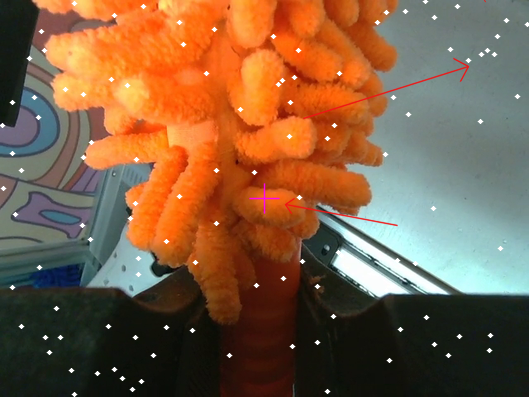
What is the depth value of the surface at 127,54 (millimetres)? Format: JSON {"answer_mm": 63}
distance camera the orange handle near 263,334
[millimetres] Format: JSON {"answer_mm": 93}
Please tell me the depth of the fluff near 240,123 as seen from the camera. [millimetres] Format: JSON {"answer_mm": 74}
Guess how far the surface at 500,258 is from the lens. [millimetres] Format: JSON {"answer_mm": 249}
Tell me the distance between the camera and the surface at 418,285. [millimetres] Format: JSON {"answer_mm": 283}
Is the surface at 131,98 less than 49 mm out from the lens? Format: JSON {"answer": false}
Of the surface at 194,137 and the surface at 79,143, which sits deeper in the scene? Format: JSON {"answer": "surface at 79,143"}
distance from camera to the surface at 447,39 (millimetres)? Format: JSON {"answer_mm": 262}
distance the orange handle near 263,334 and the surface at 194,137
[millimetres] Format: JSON {"answer_mm": 58}
